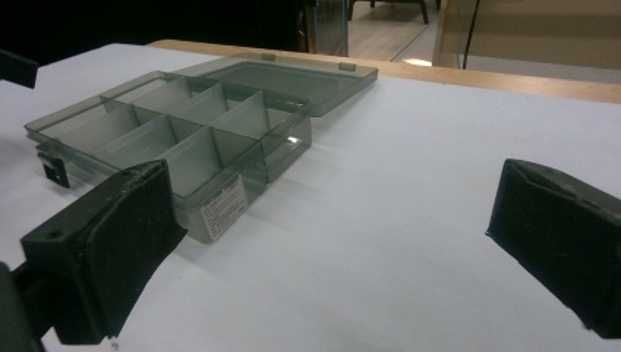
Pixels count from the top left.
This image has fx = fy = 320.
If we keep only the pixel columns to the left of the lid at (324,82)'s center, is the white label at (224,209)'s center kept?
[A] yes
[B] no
[A] yes
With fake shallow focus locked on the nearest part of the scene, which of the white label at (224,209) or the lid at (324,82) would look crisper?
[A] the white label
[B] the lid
[A] the white label
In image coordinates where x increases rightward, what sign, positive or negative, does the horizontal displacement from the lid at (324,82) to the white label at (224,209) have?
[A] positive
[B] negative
[B] negative
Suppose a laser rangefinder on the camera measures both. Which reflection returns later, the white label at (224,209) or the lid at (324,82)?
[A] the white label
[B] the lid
[B] the lid
